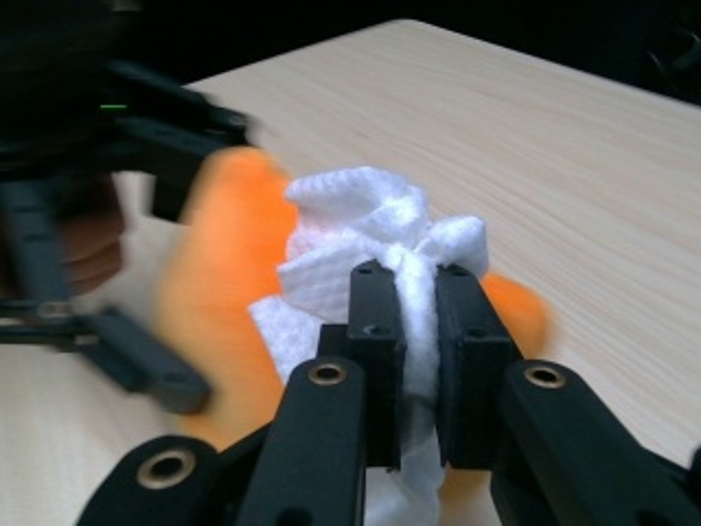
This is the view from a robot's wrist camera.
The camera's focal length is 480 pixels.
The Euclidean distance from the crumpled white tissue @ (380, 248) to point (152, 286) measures 9.1 inches.
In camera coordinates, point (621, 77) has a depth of 55.0 inches.
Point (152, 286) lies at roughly 11.8 inches from the camera.
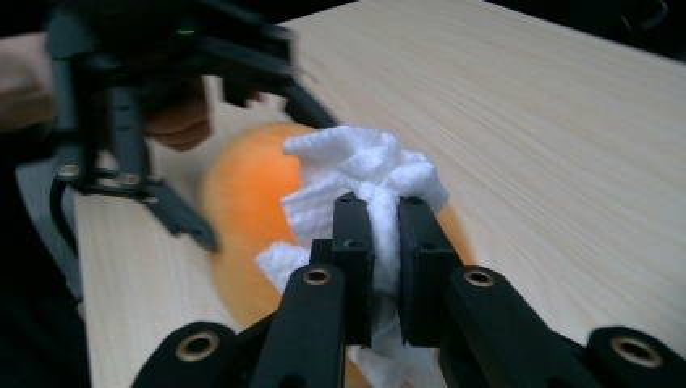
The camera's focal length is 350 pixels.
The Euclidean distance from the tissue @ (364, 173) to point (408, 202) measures 0.7 inches.
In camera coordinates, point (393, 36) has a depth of 18.8 inches.
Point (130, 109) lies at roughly 6.0 inches from the camera.
